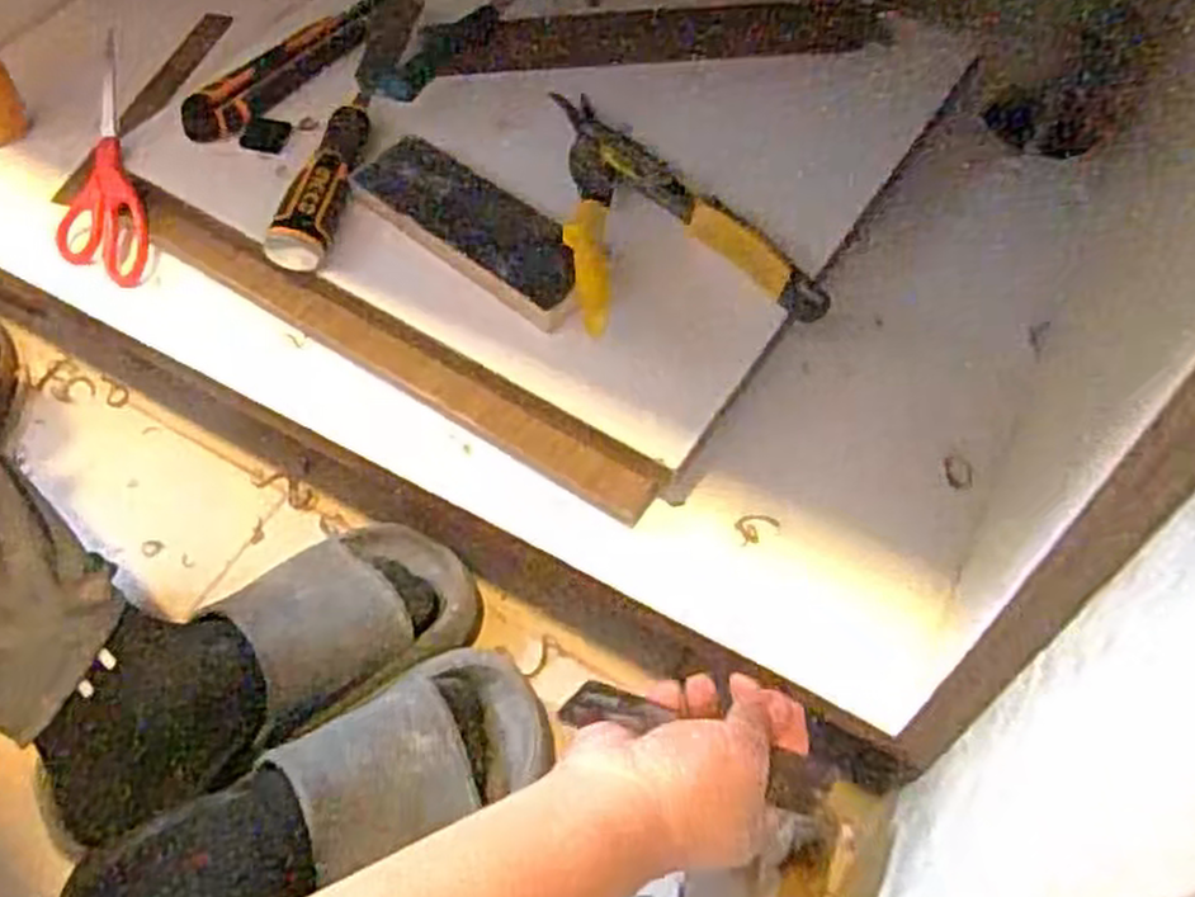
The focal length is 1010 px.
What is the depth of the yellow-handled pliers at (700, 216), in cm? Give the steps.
Edges: (574, 297), (830, 297)
Actual size across the view ~ 16.0 cm
Size in the image = 830 - 574 = 256 px
Distance from the camera = focal length * actual size / size in the image = 1010 * 16.0 / 256 = 63.1 cm
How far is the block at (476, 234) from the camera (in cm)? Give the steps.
Edges: (361, 164), (569, 310)
Actual size across the view ~ 15.9 cm
Size in the image = sqrt((569 - 361)**2 + (310 - 164)**2) = 254 px
Distance from the camera = focal length * actual size / size in the image = 1010 * 15.9 / 254 = 63.2 cm
